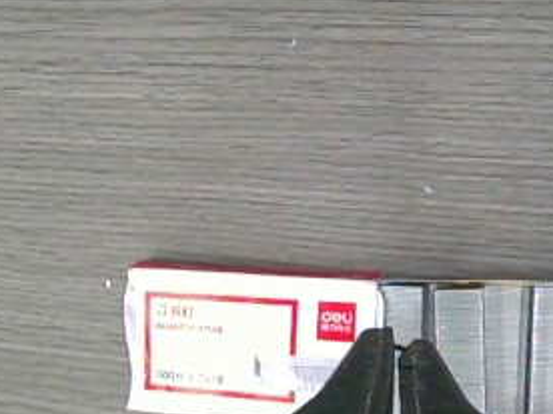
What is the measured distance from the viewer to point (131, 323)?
21.6 cm

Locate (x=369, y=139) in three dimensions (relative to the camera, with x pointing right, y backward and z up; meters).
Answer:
(0.025, -0.206, 0.018)

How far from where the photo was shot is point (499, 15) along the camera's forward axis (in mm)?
196

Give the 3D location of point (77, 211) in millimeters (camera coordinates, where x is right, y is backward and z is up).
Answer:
(-55, -234, -2)

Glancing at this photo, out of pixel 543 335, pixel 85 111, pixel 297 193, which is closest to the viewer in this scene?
pixel 543 335

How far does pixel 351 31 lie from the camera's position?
0.208 metres

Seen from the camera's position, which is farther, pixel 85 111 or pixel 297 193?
pixel 85 111

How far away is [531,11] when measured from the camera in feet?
0.633

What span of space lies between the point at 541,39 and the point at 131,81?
0.367 feet

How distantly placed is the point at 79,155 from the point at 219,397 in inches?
3.14

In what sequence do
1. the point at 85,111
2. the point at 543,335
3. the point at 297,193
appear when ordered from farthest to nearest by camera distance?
the point at 85,111
the point at 297,193
the point at 543,335

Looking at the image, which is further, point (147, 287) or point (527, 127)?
point (147, 287)

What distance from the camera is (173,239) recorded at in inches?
8.83

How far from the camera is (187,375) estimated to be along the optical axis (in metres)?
0.211

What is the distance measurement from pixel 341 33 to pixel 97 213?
0.085 meters

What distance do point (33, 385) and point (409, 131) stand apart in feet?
0.433

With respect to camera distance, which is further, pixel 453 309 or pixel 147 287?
pixel 147 287

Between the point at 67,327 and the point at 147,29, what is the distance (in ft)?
0.286

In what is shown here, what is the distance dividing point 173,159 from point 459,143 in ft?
0.259

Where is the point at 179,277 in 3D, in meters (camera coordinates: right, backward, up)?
(-0.025, -0.213, -0.019)

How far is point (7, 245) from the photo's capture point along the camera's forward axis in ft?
0.792

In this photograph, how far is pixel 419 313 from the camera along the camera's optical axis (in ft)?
0.637

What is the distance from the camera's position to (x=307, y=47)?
0.212 m
